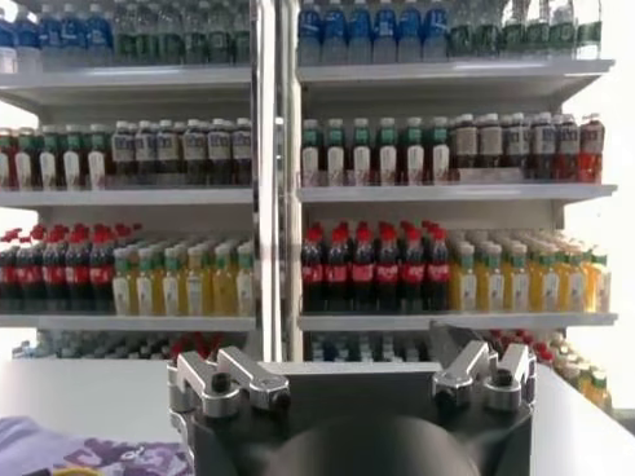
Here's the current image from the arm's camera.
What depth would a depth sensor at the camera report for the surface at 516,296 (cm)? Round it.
115 cm

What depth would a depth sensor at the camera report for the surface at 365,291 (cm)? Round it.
119 cm

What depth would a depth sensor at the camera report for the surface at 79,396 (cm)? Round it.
57 cm

